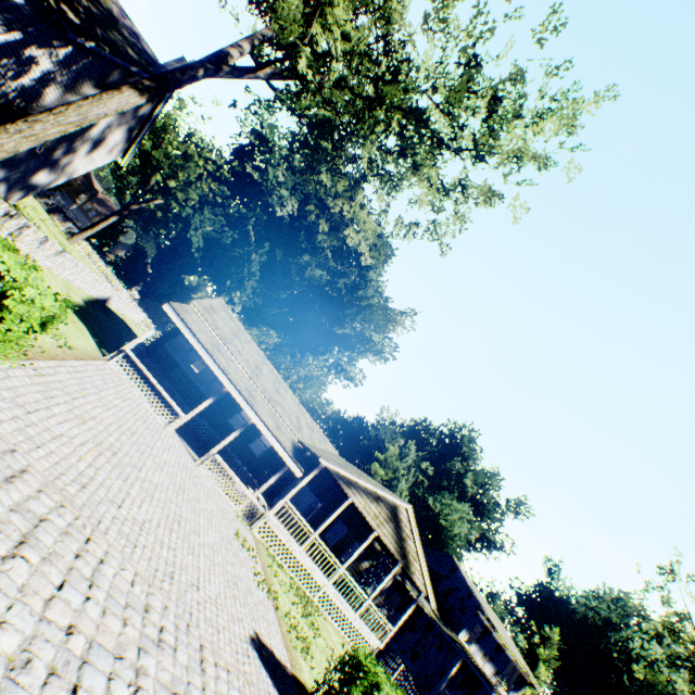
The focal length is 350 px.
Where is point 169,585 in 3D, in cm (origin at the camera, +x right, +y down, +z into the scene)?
(-341, 458, 668)

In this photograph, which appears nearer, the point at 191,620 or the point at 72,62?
the point at 191,620

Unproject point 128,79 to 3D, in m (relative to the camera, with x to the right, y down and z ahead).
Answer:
(-11.45, -14.01, 18.19)

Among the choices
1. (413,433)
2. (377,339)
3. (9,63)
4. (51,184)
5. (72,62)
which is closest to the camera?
(9,63)

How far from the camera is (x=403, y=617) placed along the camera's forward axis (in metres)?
19.3

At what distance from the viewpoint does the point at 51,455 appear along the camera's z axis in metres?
6.26

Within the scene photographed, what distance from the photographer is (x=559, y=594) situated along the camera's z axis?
71.8 meters

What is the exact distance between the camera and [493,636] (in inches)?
1228

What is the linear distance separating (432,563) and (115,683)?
40.1 meters

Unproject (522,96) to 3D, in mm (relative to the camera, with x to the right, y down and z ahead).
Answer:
(6727, -9642, 13328)

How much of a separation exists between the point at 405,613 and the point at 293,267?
36.4 metres

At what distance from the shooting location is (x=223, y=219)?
38938 millimetres

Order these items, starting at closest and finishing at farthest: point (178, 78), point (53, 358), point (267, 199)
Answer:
point (53, 358) → point (178, 78) → point (267, 199)

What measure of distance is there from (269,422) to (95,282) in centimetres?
1505

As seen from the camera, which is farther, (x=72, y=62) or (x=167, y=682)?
(x=72, y=62)

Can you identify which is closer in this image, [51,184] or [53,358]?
[53,358]

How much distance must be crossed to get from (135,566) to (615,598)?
3486 inches

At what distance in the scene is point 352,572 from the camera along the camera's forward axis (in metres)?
23.6

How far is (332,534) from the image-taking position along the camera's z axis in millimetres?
28766

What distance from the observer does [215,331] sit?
19500 millimetres

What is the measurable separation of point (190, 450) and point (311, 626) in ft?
30.2

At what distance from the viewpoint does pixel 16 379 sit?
7.06 meters

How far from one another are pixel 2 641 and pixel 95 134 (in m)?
25.6
